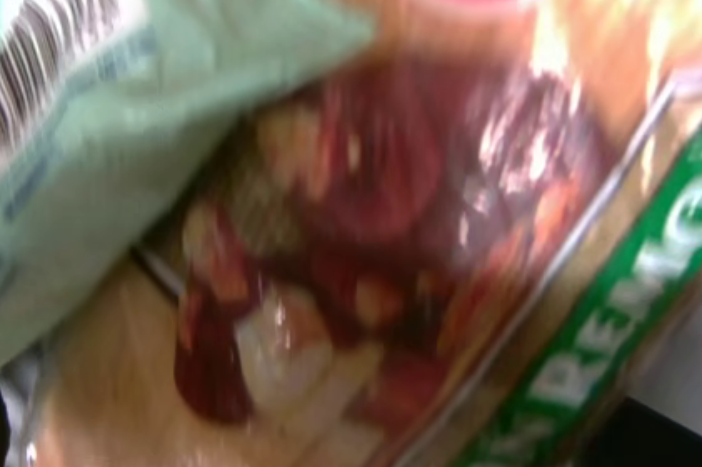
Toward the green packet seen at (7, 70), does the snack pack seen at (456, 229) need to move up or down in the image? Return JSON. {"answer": "up"}
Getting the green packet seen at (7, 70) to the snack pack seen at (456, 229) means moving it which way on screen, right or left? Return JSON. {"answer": "right"}
